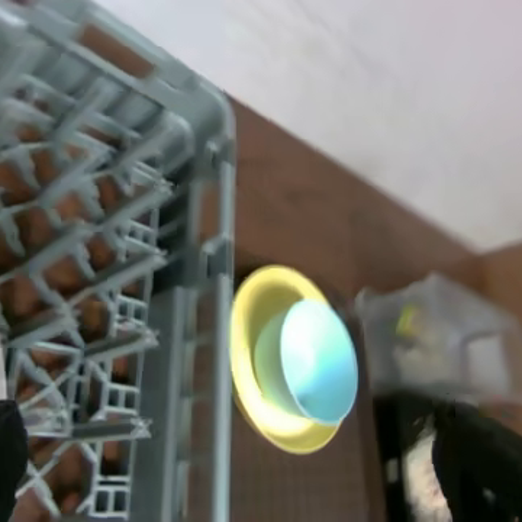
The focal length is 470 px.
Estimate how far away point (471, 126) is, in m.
0.653
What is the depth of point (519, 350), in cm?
74.4
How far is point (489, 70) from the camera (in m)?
0.551
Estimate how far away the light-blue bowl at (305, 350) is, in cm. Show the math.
Physical size ≈ 12.0 cm
Edges: (291, 413), (327, 304)
Apparent size = √((327 − 291)² + (413 − 304)²) = 115 px
Distance from the camera = focal length × physical size / apparent size = 470 × 12.0 / 115 = 49.0 cm
